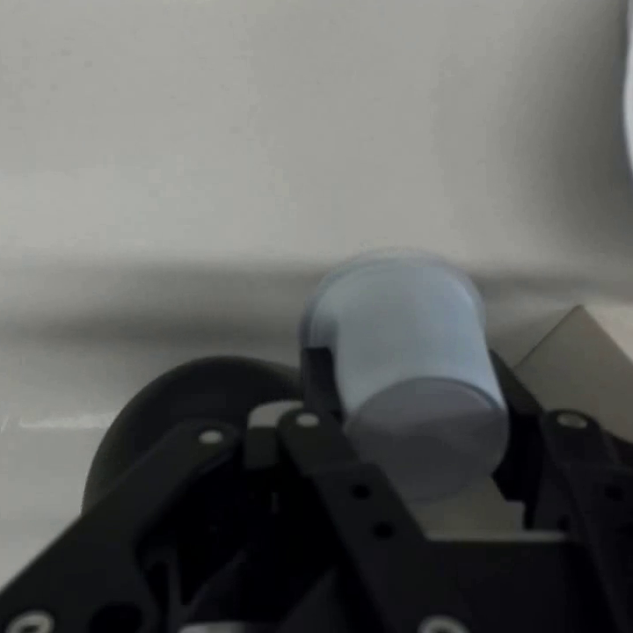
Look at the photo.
the white cup-shaped coffee pod located at column 407, row 338 size along longest axis: 7 cm
camera depth of the white cup-shaped coffee pod located at column 407, row 338: 15 cm
